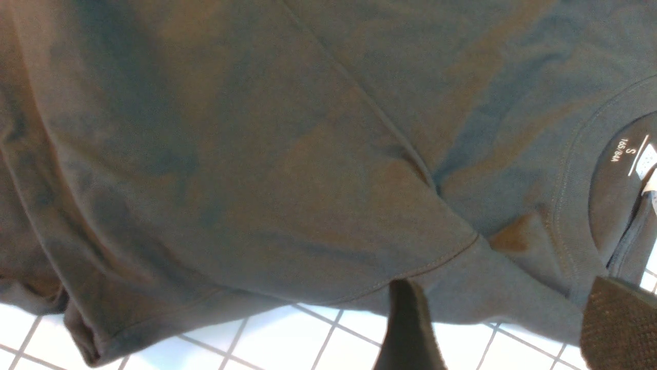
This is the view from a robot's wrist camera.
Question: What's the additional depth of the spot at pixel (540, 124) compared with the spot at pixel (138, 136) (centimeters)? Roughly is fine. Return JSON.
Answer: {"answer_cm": 4}

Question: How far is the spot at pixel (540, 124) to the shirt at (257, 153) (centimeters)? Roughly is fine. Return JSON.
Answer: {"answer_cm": 17}

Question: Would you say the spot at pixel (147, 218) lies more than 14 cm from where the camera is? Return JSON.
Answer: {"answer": true}

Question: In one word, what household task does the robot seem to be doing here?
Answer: Folding

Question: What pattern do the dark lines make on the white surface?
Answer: The dark lines form a grid of squares across the white surface.

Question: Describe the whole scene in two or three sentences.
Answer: A dark greyish-brown shirt lies crumpled and partly folded over a white surface with dark grid lines. Its neckline, with a printed size label inside, is at the right. Two blurry dark gripper fingers reach in from the bottom edge.

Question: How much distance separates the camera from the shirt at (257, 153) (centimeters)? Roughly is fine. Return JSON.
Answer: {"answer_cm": 26}

